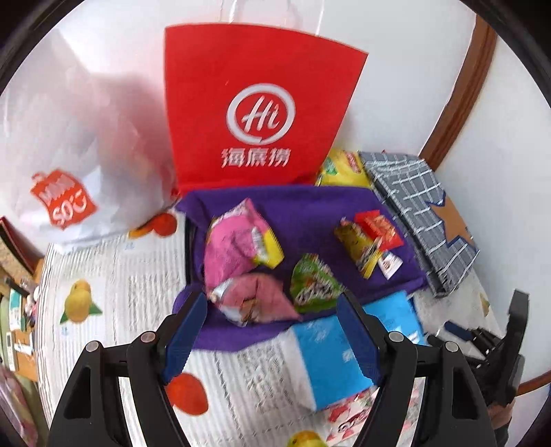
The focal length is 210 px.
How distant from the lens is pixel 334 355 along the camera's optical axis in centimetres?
16.6

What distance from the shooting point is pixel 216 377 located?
7.39 inches

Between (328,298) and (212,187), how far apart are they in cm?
22.3

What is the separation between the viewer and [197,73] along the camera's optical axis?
15.9 centimetres

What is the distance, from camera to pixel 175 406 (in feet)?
0.51

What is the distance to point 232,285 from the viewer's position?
0.20m

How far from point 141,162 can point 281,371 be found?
12.29 inches

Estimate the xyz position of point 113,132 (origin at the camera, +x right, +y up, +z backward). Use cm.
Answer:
(-18.2, 12.2, -16.9)

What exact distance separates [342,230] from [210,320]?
0.21 m

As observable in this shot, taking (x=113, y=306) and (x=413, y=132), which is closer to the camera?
(x=113, y=306)

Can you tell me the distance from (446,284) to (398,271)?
0.337 ft

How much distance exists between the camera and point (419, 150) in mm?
515

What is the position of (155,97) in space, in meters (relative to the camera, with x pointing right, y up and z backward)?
(-0.179, 0.218, -0.233)

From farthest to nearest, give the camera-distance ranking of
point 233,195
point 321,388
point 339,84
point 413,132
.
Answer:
point 413,132 → point 233,195 → point 339,84 → point 321,388

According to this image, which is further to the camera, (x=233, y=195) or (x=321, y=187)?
(x=321, y=187)

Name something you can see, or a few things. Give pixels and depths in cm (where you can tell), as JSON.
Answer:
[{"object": "purple towel", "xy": [310, 209], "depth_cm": 35.0}, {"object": "white shopping bag", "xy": [69, 144]}, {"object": "green packet", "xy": [314, 284], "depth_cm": 23.0}, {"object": "red paper bag", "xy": [255, 103], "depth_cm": 21.1}]

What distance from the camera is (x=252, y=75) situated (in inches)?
7.07

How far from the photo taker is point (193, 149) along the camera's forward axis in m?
0.24
